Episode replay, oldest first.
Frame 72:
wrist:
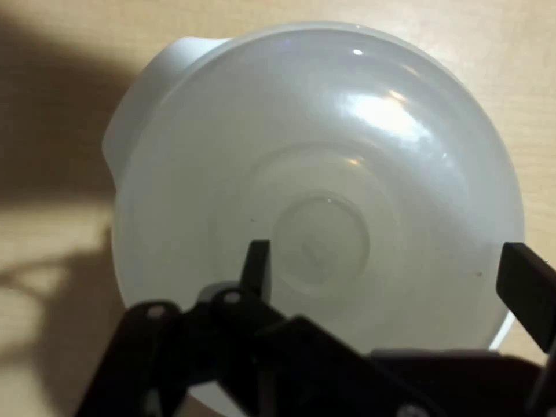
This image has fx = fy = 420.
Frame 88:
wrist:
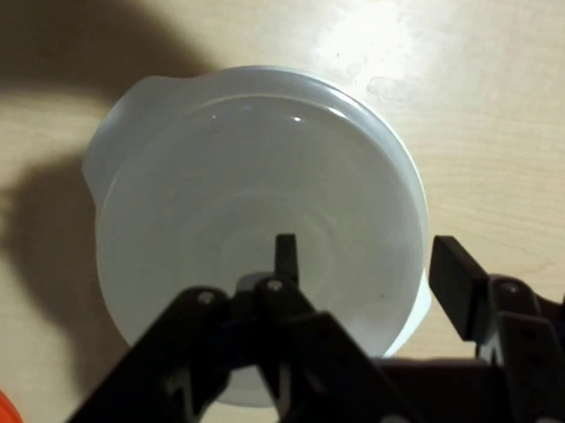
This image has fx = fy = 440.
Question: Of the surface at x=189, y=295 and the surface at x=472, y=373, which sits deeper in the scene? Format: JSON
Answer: {"estimate": "surface at x=189, y=295"}

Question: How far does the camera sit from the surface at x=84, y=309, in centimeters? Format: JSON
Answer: {"estimate_cm": 38}

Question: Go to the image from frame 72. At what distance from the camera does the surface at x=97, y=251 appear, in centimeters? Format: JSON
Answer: {"estimate_cm": 31}

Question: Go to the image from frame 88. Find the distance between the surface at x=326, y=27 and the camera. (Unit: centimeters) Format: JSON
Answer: {"estimate_cm": 33}

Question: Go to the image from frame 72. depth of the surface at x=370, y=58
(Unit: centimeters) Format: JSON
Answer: {"estimate_cm": 17}

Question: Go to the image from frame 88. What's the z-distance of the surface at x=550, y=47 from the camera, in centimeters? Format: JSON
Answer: {"estimate_cm": 34}

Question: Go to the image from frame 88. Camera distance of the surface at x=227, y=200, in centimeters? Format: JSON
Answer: {"estimate_cm": 22}

